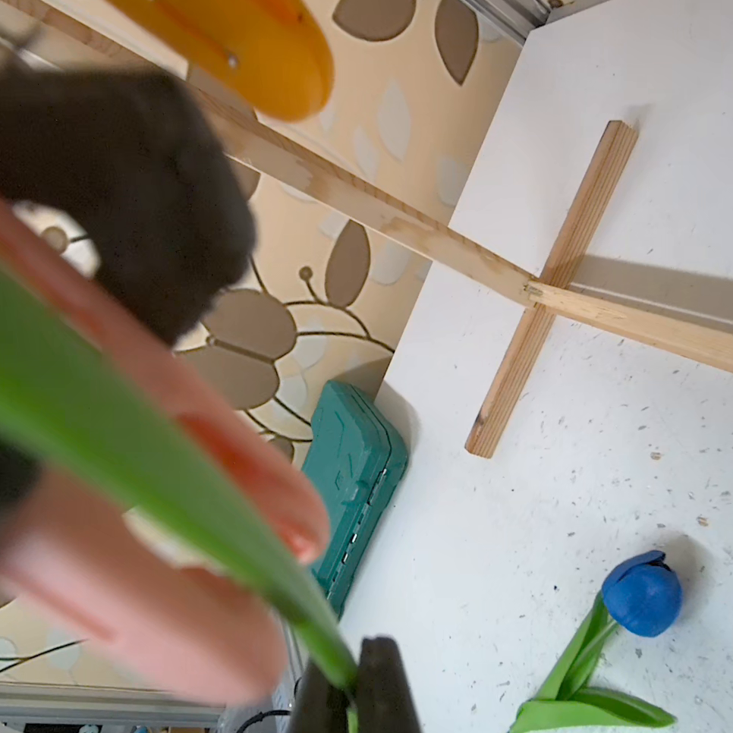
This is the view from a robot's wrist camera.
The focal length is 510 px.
Question: If we moved the blue flower instead of the camera, which way sideways would it need to go to be horizontally centred in the photo?
Answer: left

Question: Is the blue flower narrow enough to fit between the fingers when they open to 0.7 inches? (yes/no)
Answer: no

